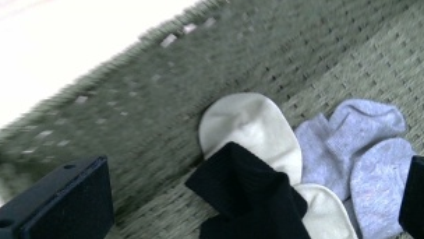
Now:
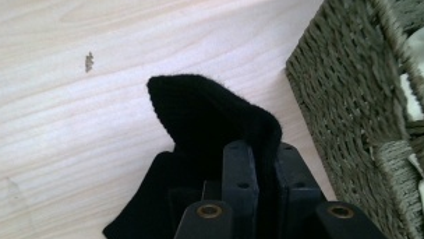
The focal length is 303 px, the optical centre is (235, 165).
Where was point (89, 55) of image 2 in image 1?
out of view
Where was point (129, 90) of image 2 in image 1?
out of view
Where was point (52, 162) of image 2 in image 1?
out of view
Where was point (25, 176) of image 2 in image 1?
out of view
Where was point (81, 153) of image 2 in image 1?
out of view
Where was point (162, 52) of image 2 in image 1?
out of view
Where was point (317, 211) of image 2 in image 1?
on the gripper
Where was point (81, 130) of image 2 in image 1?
out of view
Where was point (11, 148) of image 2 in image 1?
out of view
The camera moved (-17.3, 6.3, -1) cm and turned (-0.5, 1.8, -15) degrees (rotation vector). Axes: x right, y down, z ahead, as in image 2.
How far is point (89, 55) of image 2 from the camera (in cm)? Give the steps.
In image 1: out of view, so can't triangulate
Depth ~ 23.4 cm
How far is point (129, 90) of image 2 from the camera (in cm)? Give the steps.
In image 1: out of view, so can't triangulate
Depth ~ 23.6 cm
